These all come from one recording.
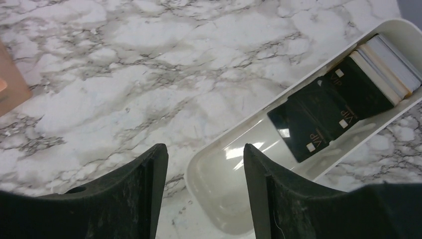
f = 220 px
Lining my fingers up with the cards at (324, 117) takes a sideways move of 7 inches to the right.
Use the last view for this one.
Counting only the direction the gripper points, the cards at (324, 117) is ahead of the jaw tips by 5 inches.
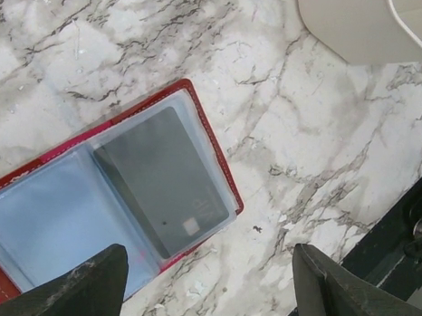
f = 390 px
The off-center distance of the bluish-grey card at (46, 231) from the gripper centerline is 4 inches to the left.
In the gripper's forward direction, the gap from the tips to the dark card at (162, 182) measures 3 inches.
